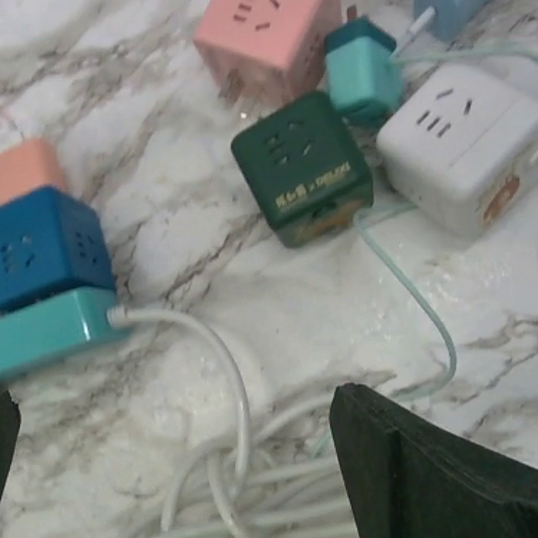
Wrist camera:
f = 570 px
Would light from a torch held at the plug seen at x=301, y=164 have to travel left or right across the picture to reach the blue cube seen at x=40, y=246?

Left.

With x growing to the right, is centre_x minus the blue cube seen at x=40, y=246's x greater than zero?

Yes.

